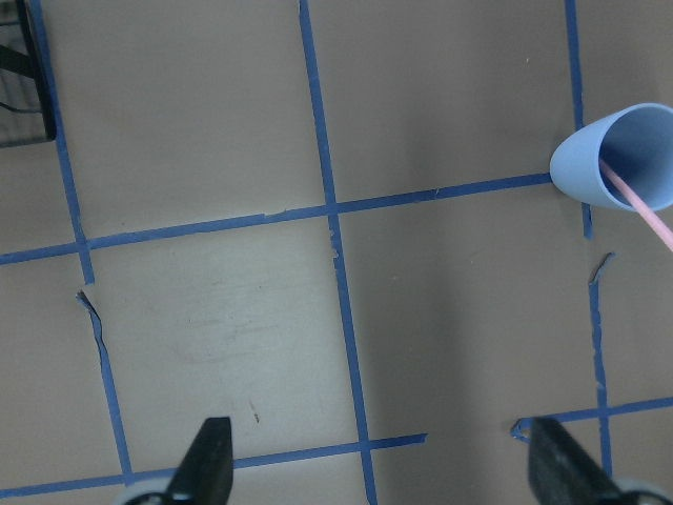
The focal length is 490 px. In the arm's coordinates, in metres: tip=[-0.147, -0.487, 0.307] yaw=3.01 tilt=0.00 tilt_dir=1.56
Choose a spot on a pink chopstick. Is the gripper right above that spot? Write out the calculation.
Pink chopstick: at (657, 225)
Spot straight below the gripper: (352, 279)
Gap right in the image: about 0.217 m
Gap up in the image: about 0.055 m
Image right, in the arm's axes = (cos(yaw), sin(yaw)) = (cos(3.01), sin(3.01)) = (-0.991, 0.131)
Image up, in the arm's axes = (-sin(yaw), cos(yaw)) = (-0.131, -0.991)
Move = gap right * image right + gap up * image up = 0.217 * (-0.991, 0.131) + 0.055 * (-0.131, -0.991) = (-0.222, -0.026) m
New position = tip + move = (-0.147, -0.487) + (-0.222, -0.026) = (-0.369, -0.513) m
Length of the move = sqrt((-0.222)^2 + (-0.026)^2) = 0.224 m
Lined up (within 0.02 m)? 0.224 >= 0.02, so no
